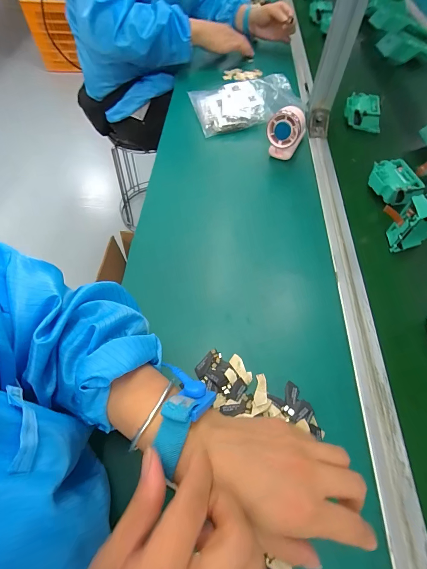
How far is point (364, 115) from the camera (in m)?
0.619
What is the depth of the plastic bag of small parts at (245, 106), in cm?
64.1
